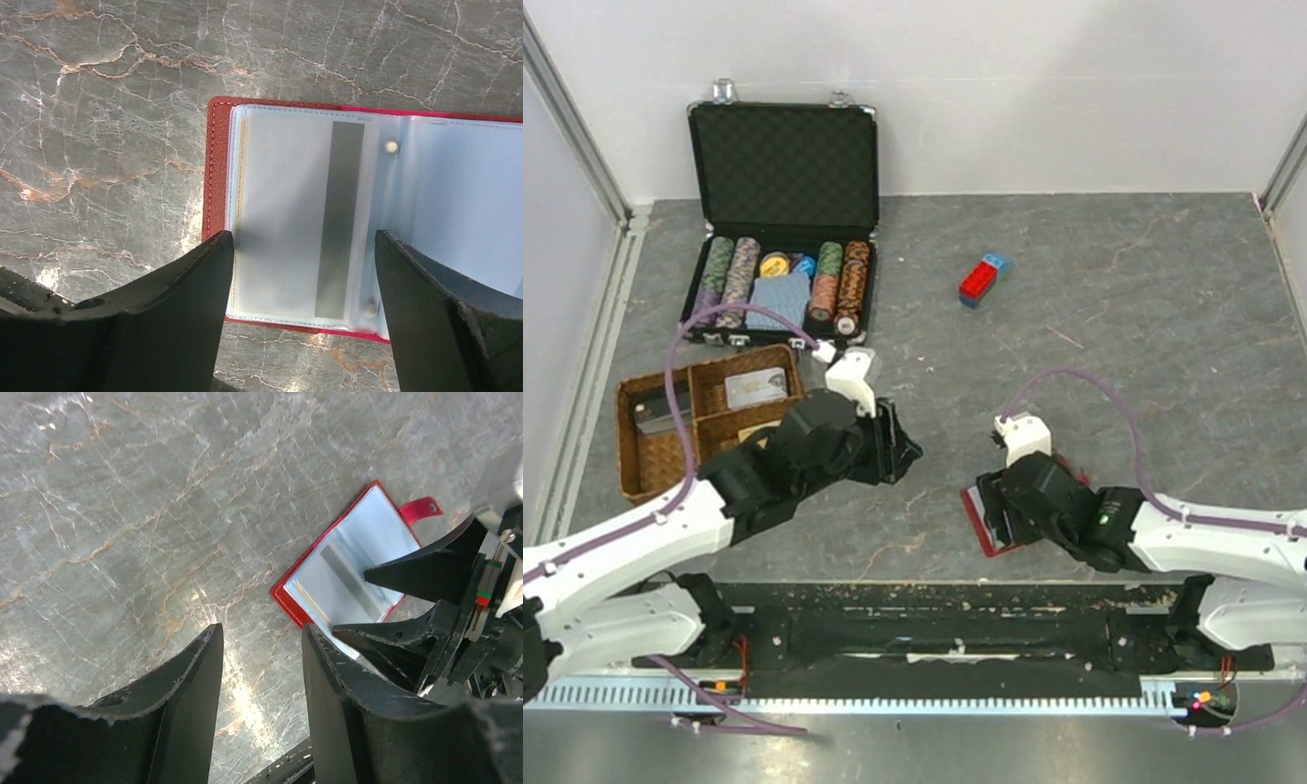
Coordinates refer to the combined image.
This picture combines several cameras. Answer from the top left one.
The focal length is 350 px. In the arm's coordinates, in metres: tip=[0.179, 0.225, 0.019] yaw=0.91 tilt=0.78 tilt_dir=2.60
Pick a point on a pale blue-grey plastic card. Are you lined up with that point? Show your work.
Pale blue-grey plastic card: pixel (289, 213)
Where the gripper would land, going straight down: (306, 235)
Gap right in the image ≈ -0.007 m
Gap up in the image ≈ 0.011 m
Image right, in the arm's axes = (cos(yaw), sin(yaw)) = (cos(0.91), sin(0.91)) = (0.614, 0.790)
Image up, in the arm's axes = (-sin(yaw), cos(yaw)) = (-0.790, 0.614)
Move = gap right * image right + gap up * image up = -0.007 * (0.614, 0.790) + 0.011 * (-0.790, 0.614) = (-0.013, 0.001) m
New position = tip + move = (0.179, 0.225) + (-0.013, 0.001) = (0.166, 0.226) m
Length of the move = sqrt((-0.013)^2 + 0.001^2) = 0.013 m
Lined up (within 0.02 m)? 0.013 < 0.02, so yes
